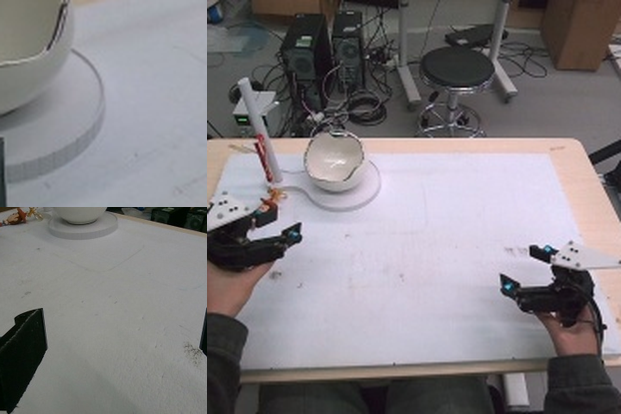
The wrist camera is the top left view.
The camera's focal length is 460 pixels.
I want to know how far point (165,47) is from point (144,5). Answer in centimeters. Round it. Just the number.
8

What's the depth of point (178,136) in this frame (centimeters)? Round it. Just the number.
32

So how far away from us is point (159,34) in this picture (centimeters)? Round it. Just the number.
44

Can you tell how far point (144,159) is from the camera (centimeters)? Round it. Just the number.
30

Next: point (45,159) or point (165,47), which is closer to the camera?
point (45,159)

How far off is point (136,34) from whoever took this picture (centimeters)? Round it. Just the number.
44

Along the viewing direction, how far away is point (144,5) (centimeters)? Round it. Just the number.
49

